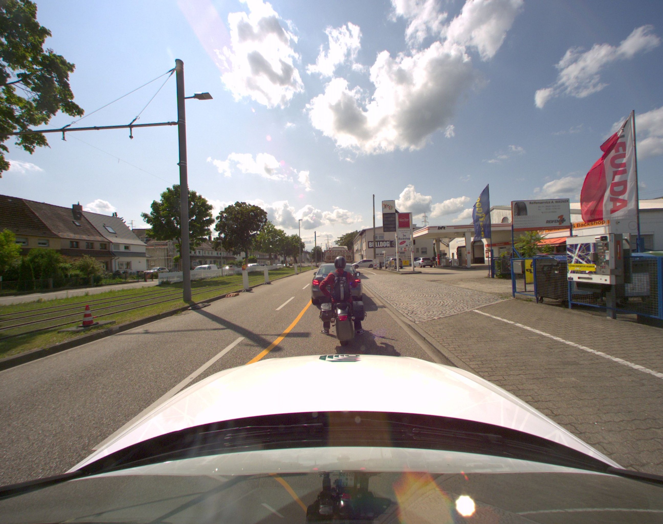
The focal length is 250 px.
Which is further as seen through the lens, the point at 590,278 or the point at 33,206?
the point at 33,206

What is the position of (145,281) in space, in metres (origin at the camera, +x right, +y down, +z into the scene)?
(-22.92, 2.54, 29.84)

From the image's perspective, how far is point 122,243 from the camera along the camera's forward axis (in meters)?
38.5

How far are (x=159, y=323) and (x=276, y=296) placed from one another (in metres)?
5.02

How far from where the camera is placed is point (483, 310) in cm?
662

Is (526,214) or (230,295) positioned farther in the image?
(230,295)

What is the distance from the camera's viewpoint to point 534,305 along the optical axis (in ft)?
22.4

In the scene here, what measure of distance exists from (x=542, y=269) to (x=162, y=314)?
1161 centimetres

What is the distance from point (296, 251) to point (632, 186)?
7305 centimetres

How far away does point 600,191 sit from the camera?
8.67 meters

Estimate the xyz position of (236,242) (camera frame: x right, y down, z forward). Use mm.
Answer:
(-15217, -2681, 37887)

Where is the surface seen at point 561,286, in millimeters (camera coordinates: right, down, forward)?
(6039, 692, 6654)

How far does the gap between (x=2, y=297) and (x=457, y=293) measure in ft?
93.7

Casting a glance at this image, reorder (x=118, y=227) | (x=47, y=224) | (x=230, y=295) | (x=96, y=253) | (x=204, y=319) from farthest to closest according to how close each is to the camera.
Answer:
(x=118, y=227) > (x=96, y=253) > (x=47, y=224) > (x=230, y=295) > (x=204, y=319)

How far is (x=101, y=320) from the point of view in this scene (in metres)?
6.79

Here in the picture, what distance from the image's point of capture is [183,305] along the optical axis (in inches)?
365

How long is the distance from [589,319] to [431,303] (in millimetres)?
3634

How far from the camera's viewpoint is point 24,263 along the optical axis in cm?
1883

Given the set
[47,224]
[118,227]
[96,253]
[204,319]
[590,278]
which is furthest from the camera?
[118,227]

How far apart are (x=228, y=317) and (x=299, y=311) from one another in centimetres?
206

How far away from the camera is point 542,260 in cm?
715

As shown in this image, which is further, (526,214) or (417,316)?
(526,214)

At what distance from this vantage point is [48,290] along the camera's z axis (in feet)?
65.5
